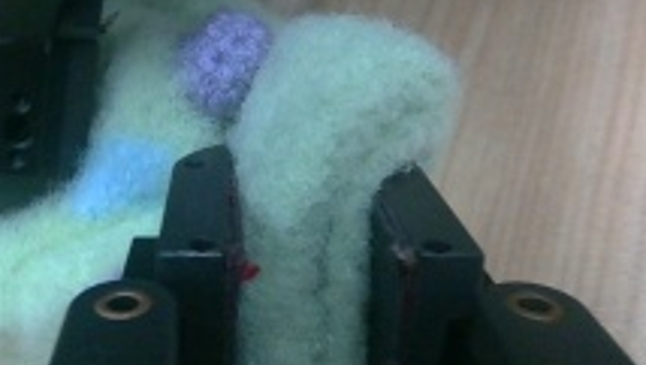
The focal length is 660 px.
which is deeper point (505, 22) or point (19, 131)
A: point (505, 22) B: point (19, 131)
A
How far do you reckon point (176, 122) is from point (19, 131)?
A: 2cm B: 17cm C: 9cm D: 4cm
A
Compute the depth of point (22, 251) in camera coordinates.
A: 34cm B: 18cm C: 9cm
C
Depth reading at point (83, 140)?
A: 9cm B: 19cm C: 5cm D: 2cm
A
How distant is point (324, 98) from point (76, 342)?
4cm
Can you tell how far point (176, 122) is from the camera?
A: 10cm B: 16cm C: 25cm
A
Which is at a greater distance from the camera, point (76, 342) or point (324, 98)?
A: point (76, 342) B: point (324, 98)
B
